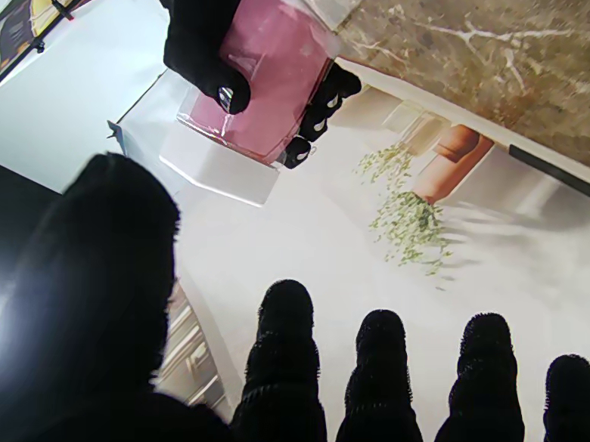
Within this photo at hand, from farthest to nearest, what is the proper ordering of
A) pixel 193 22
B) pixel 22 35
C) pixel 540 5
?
pixel 22 35 → pixel 540 5 → pixel 193 22

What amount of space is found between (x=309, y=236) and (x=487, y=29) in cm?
51.2

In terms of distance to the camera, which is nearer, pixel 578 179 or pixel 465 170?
pixel 578 179

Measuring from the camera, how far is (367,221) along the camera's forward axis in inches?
30.17

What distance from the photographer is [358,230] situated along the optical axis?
0.768 meters

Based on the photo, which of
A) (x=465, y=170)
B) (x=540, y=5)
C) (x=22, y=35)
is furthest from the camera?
(x=22, y=35)

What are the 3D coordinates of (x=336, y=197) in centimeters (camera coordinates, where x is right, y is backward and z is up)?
(8.9, -84.0, 4.7)

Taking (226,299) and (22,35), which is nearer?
(226,299)

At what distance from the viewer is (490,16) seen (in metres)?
0.393

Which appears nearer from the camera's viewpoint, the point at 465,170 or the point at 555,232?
the point at 555,232

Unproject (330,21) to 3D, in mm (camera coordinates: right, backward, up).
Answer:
(67, -762, 362)

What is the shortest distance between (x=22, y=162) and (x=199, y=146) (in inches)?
159.28

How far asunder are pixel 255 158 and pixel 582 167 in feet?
1.422

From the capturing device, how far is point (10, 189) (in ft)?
12.601

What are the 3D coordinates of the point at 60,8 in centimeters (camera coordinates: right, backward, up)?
(-82.7, -164.0, 75.8)

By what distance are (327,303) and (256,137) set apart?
1.618 ft

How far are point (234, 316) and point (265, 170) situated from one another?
0.596 m

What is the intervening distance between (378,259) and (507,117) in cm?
31.3

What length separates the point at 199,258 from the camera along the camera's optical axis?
1.005 m

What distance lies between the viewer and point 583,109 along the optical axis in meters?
0.389

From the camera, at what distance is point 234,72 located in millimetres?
274

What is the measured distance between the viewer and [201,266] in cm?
98.9

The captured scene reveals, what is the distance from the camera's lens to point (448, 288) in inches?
24.09
